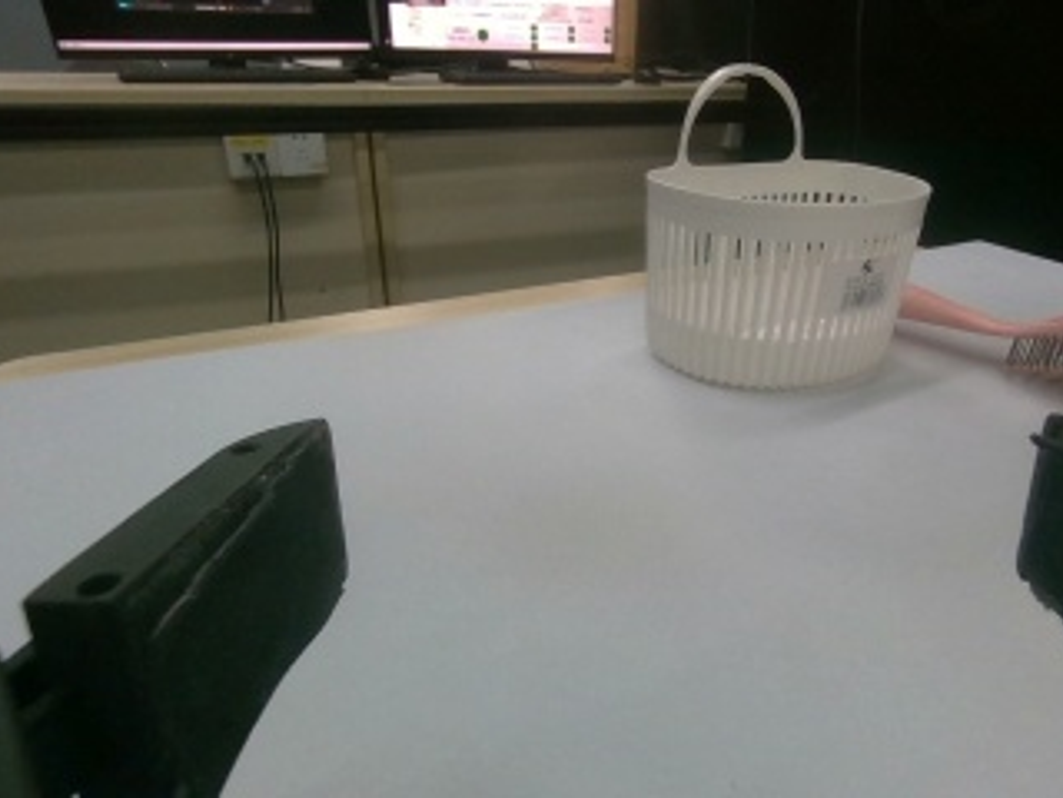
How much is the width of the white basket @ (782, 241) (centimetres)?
14.1

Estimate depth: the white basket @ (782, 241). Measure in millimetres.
340

